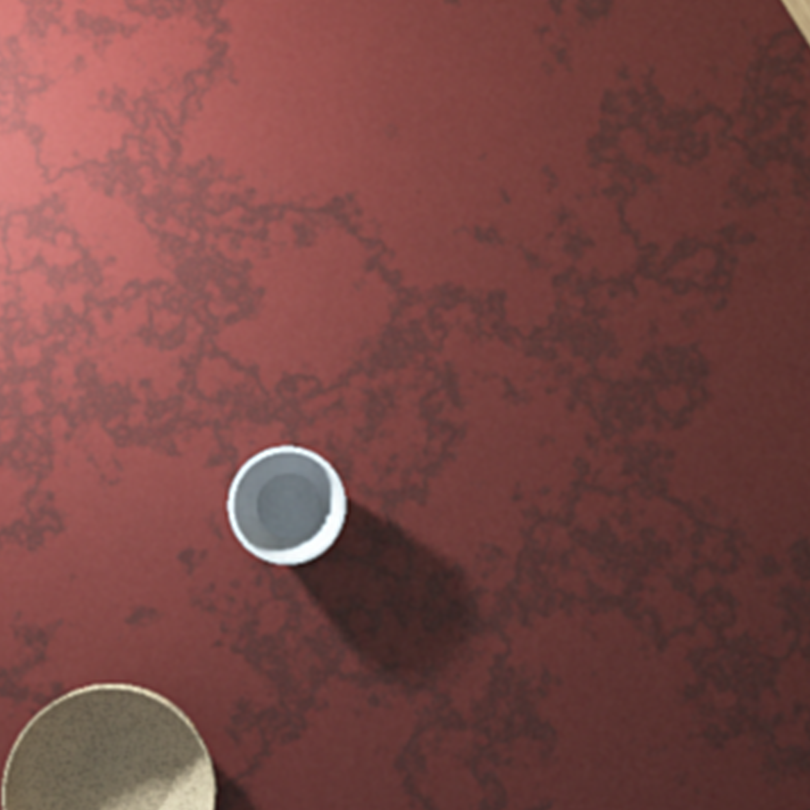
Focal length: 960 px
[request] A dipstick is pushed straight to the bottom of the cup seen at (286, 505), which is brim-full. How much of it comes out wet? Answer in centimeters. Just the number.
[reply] 5.9
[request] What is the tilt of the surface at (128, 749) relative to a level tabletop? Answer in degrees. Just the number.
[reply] 0
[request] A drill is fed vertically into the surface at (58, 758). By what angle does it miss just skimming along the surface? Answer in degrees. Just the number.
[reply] 59
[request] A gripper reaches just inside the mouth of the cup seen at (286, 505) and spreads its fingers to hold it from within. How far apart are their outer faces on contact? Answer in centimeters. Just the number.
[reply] 8.2
